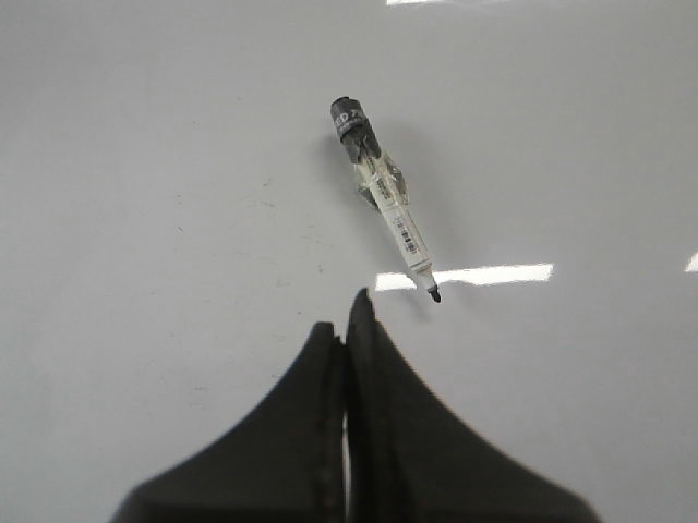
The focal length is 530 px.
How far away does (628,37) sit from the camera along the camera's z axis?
36.1 centimetres

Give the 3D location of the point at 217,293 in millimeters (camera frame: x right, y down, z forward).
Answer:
(-83, 35, 336)

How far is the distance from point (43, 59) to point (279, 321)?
0.234m

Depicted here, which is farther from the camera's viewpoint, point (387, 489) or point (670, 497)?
point (670, 497)

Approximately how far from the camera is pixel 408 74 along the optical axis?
14.07 inches

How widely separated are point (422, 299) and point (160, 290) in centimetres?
16.4

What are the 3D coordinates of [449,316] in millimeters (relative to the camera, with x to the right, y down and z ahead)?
(63, 50, 335)

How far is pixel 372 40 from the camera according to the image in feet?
1.181

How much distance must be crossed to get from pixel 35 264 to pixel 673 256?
401 millimetres

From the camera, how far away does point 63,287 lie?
1.101 ft

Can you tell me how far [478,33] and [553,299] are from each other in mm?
182

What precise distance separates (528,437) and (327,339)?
0.257m

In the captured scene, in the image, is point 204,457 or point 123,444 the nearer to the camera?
point 204,457

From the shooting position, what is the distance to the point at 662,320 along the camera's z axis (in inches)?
13.20

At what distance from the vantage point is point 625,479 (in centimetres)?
32.1

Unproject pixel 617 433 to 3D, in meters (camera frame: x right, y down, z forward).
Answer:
(0.162, 0.118, 0.325)

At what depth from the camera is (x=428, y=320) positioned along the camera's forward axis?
1.099ft

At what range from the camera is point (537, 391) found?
329 mm

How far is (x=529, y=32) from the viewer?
362mm

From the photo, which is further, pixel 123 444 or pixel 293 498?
pixel 123 444

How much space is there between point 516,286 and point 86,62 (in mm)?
315
